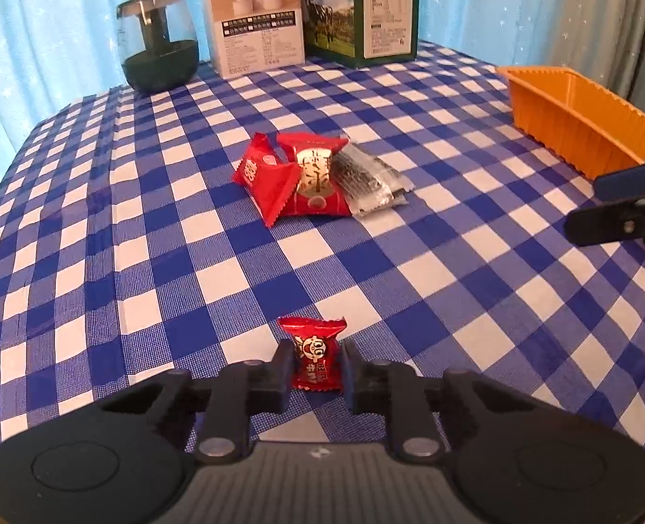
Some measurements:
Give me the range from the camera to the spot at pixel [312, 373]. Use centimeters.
14.3 centimeters.

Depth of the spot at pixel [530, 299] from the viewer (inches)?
7.5 inches.

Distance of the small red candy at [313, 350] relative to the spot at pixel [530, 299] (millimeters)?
143 millimeters.

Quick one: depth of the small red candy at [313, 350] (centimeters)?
14.5 centimeters.

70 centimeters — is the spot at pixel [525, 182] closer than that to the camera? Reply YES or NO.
YES.

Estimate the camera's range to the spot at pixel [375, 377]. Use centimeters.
10.0 centimeters.

